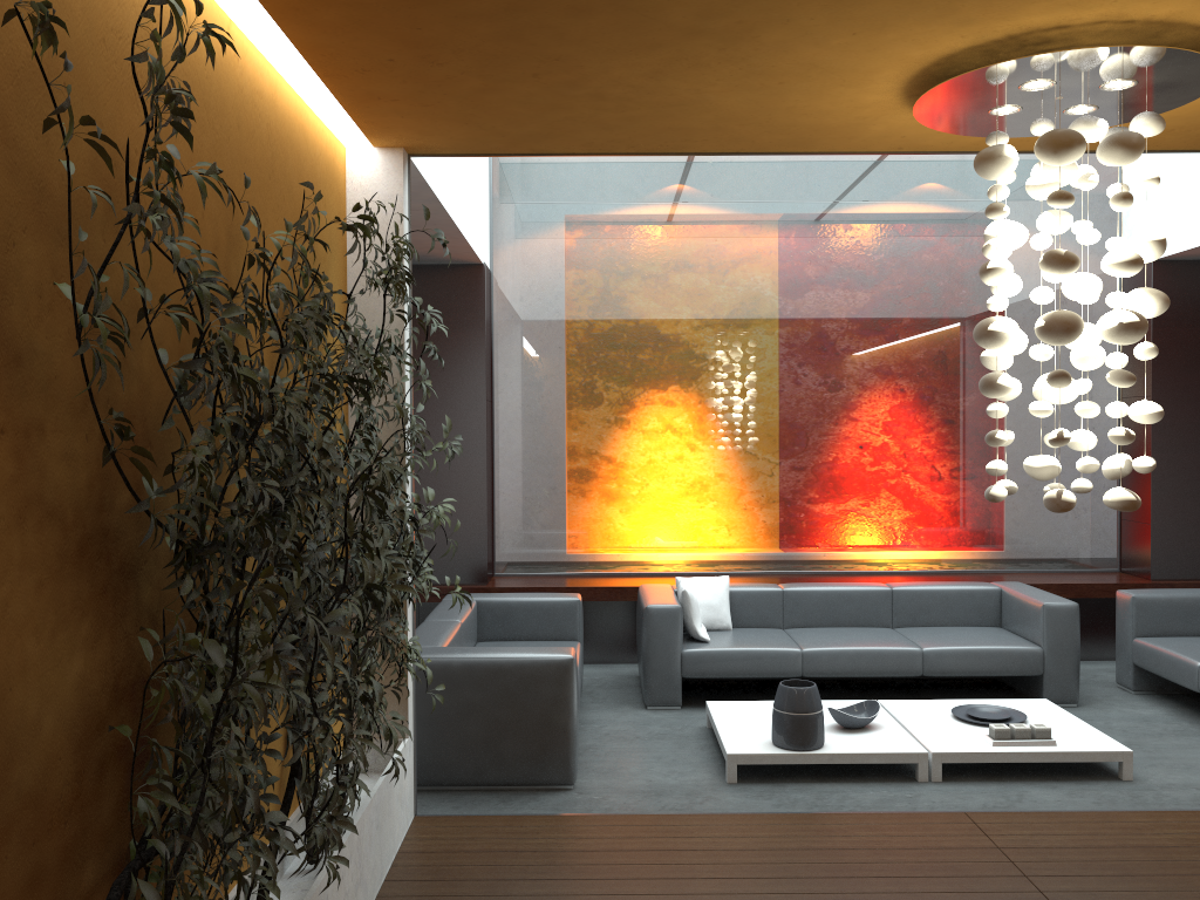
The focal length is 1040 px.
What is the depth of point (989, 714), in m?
5.735
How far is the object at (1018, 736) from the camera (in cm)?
529.8
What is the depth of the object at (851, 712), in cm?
559.8
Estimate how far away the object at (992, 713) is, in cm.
574.8
